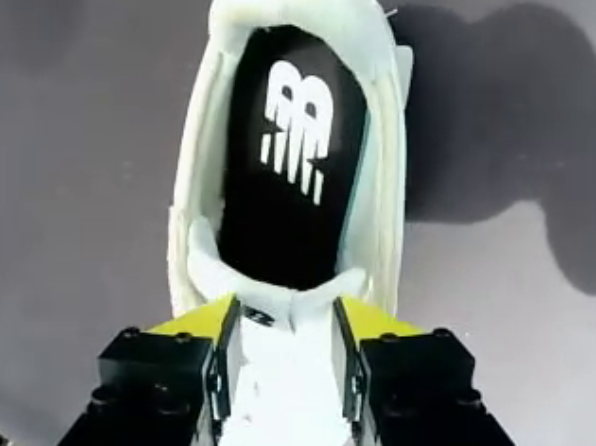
depth reading for the spot at pixel column 91, row 155: 223 mm
depth diff the spot at pixel column 50, row 104 - the spot at pixel column 489, row 29: 37 mm
measured depth of the black insole at column 296, row 150: 170 mm
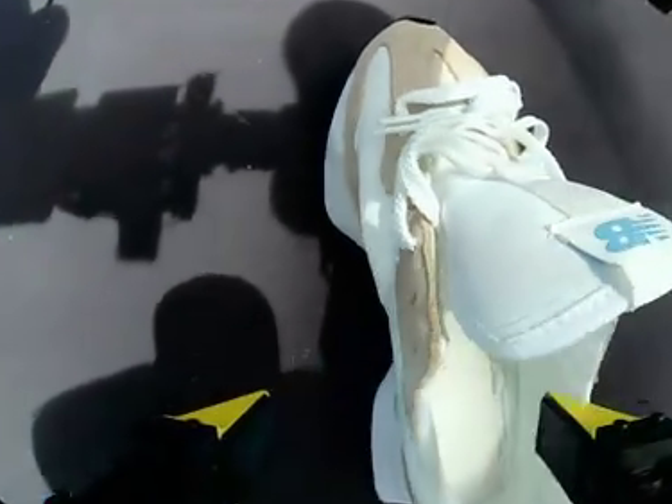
depth reading for the shoe at column 486, row 338: 73 mm
measured depth of the spot at pixel column 626, row 348: 229 mm
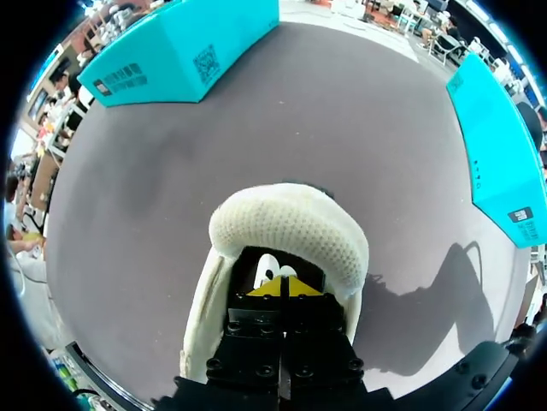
depth reading for the spot at pixel column 339, row 134: 172 mm
measured depth of the spot at pixel column 420, row 234: 150 mm
